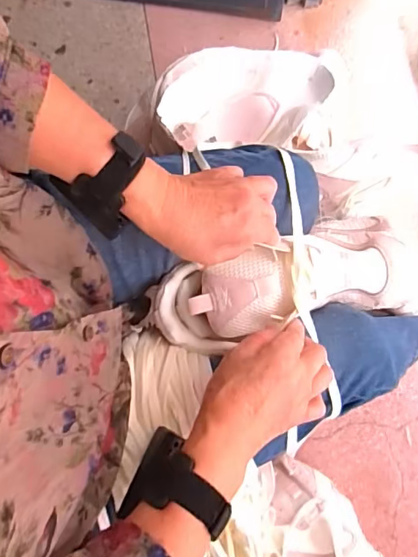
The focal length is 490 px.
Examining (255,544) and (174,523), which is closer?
(174,523)

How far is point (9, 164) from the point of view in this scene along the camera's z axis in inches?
12.89

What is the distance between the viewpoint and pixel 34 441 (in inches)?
11.89

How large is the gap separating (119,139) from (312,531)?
0.645m

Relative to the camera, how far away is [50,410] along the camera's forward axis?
327mm

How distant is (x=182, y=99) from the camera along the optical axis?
58.9 cm

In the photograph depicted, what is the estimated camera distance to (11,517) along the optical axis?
10.14 inches

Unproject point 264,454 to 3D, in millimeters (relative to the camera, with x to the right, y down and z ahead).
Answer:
(52, 157, 463)

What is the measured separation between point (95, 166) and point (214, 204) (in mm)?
89

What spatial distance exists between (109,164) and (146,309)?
0.242m

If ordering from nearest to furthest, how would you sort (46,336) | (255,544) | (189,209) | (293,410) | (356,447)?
(46,336), (189,209), (293,410), (255,544), (356,447)

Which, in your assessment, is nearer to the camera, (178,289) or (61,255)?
(61,255)

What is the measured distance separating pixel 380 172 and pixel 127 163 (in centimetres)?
34.5

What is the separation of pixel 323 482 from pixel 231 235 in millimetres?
575

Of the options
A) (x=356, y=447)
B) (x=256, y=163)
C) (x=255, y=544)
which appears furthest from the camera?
(x=356, y=447)

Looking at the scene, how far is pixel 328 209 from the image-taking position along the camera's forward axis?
577 millimetres

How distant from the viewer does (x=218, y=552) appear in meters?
0.736

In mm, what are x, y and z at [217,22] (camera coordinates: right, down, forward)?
(18, -536, 963)

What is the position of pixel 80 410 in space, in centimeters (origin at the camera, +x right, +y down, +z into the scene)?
(-8.5, 8.6, 34.7)

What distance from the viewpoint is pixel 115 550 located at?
30.9 centimetres

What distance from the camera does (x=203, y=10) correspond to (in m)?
0.948

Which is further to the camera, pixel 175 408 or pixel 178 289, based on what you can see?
pixel 178 289

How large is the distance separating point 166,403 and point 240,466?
9.8 centimetres
